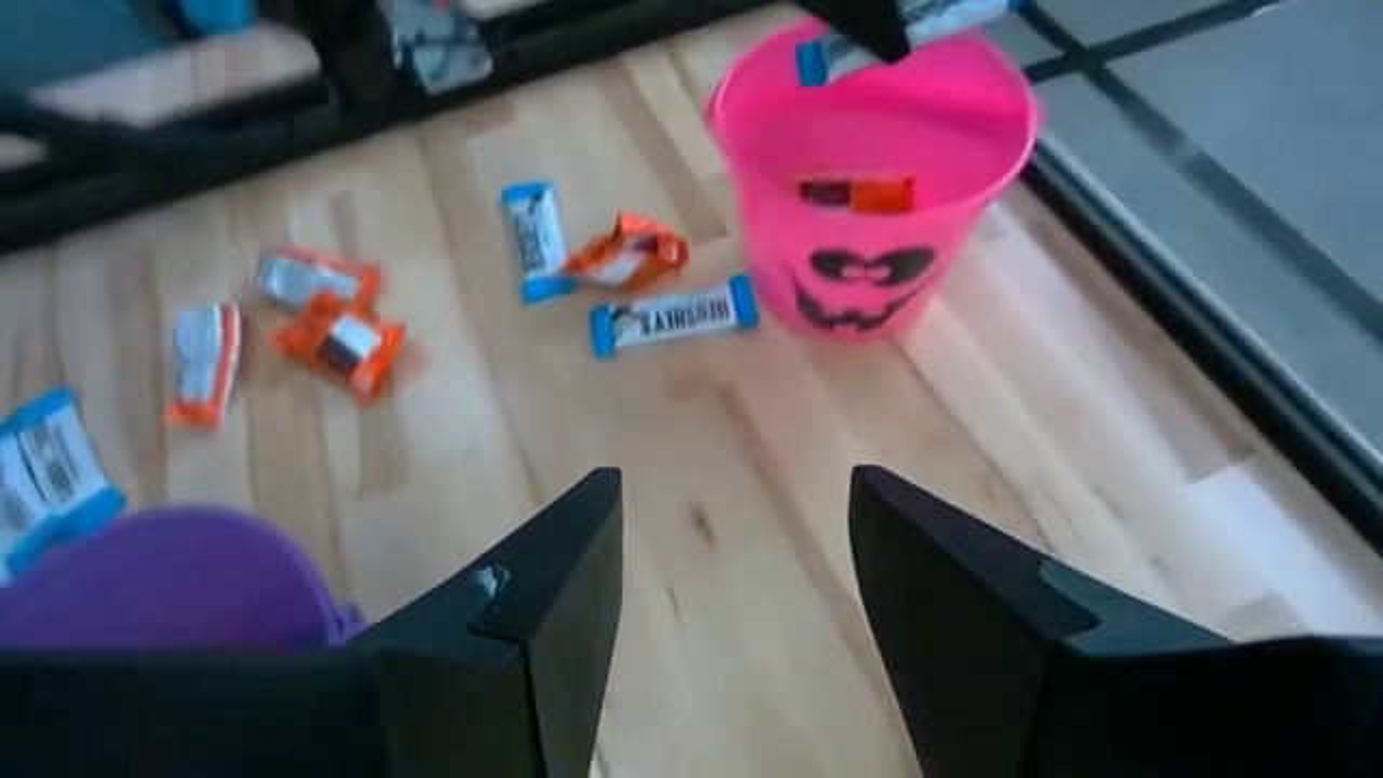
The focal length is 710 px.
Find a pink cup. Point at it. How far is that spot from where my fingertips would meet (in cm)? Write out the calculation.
Where the fingertips would meet: at (758, 505), depth ≈ 10.9 cm
Pink cup: at (930, 119), depth ≈ 38.3 cm
Forward = object depth - fingertip depth = 38.3 - 10.9 = 27.4 cm
Right of the fingertips ≈ 12.1 cm
Down from the fingertips ≈ -16.4 cm
Straight-line distance = sqrt(forward^2 + right^2 + down^2) = sqrt(27.4^2 + 12.1^2 + (-16.4)^2) = 34.1 cm
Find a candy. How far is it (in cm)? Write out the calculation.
Position in the image: (651, 320)
Opposite edges: (592, 333), (753, 300)
Span in pixels = sqrt((753 - 592)^2 + (333 - 300)^2) = 164 px
Physical span ≈ 9.4 cm
Distance from the camera = focal length * physical span / span in pixels = 710 * 9.4 / 164 = 40.7 cm
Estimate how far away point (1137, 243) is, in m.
0.40
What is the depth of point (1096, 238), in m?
0.41
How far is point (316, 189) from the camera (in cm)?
49.0
